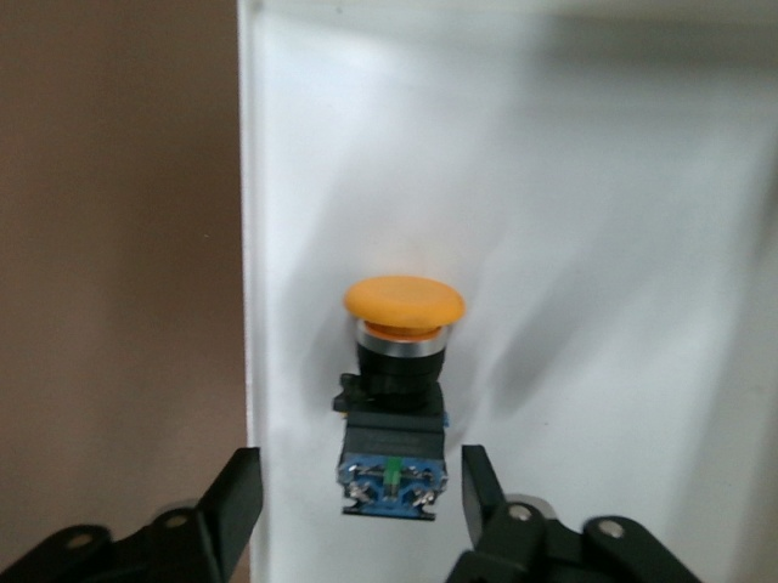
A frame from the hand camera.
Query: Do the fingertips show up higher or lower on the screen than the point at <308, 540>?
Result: In the camera image, the fingertips appear higher than the point at <308, 540>.
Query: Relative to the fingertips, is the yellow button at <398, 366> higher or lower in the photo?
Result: The yellow button at <398, 366> is higher in the photo.
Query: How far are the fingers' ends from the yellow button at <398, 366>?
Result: Something like 38 millimeters.
